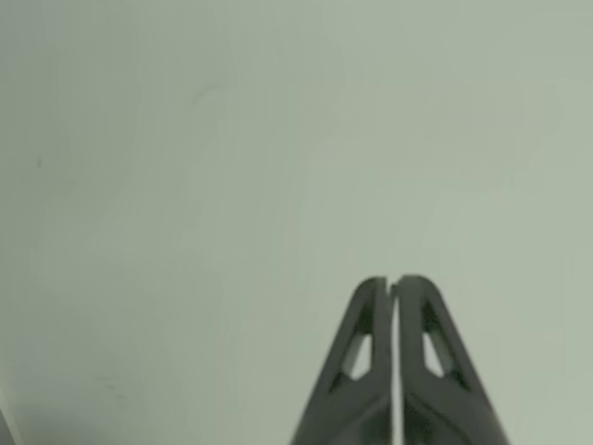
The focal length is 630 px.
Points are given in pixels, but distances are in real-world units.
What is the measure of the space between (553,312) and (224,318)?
357mm

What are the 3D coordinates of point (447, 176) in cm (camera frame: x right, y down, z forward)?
(14.5, -4.4, 58.6)

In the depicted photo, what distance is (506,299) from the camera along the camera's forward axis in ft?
2.10

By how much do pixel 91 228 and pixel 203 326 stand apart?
154 mm

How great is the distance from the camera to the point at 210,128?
594 millimetres

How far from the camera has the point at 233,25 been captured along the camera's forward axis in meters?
0.55

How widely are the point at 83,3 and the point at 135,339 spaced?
0.35m

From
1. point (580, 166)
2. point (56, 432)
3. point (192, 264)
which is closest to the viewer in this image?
point (580, 166)

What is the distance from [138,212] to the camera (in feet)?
2.11

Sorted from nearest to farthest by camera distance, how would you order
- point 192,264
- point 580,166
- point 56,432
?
point 580,166, point 192,264, point 56,432

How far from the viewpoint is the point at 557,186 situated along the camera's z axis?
577 mm

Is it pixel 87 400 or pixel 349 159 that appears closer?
pixel 349 159

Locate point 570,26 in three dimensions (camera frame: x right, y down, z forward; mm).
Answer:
(234, -168, 512)

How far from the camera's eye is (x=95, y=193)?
638 millimetres

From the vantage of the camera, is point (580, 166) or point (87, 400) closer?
point (580, 166)

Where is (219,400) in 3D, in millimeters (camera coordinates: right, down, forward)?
(-89, 212, 745)

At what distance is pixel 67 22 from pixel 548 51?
0.42m

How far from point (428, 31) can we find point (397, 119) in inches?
3.24

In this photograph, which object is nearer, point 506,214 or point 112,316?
point 506,214

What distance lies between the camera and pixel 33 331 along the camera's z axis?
72.8 centimetres

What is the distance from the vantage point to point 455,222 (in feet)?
1.99

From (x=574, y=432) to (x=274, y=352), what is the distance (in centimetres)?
37.6

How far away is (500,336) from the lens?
2.166 feet
